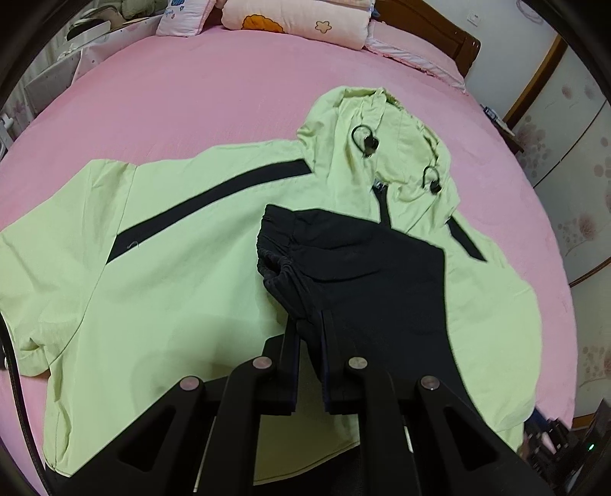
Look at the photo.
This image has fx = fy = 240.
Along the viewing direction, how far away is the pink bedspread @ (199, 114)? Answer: 26.7 cm
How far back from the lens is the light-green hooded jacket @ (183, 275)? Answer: 15.3 cm
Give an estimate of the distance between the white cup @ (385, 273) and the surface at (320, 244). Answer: can't see any white cup
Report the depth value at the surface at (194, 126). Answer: 25.3 cm
